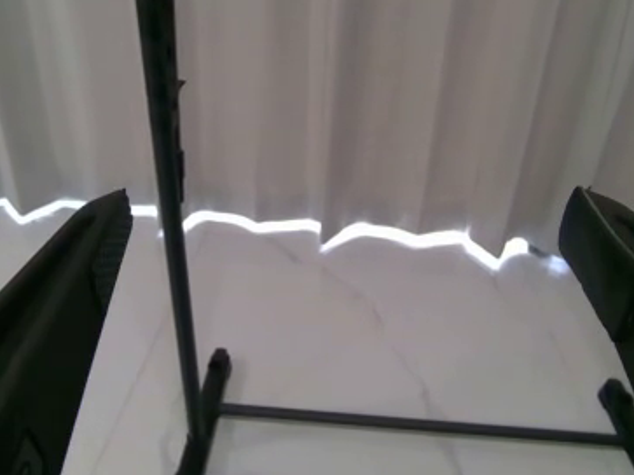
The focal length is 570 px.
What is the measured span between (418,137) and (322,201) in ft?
0.87

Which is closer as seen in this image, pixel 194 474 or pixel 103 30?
pixel 194 474

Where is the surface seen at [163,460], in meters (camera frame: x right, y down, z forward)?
(-0.238, 0.346, 0.880)

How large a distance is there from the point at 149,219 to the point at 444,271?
720mm

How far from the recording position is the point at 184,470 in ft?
2.73

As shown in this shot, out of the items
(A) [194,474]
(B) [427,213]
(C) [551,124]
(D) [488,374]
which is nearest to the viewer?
(A) [194,474]

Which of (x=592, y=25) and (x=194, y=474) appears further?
(x=592, y=25)

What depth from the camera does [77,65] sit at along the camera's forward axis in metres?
1.22

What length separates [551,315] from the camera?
1.22 meters

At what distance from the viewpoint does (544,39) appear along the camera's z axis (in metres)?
1.12

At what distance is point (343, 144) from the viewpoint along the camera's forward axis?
1283mm

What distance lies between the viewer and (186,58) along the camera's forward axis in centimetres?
120.6

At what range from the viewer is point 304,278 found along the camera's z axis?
127.1cm

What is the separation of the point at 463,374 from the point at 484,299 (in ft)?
0.76

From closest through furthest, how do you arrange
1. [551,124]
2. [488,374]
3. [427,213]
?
[488,374]
[551,124]
[427,213]

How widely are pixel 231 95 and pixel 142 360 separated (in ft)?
1.96

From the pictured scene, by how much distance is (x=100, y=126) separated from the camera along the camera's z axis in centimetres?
129.3

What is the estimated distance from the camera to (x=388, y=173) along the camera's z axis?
1.33 metres

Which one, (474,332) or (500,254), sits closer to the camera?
(474,332)

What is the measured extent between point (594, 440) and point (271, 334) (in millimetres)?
595

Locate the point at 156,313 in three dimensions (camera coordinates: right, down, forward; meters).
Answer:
(-0.326, 0.155, 1.155)

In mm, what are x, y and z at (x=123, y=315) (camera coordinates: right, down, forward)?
(-389, 157, 1138)

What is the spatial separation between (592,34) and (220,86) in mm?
772
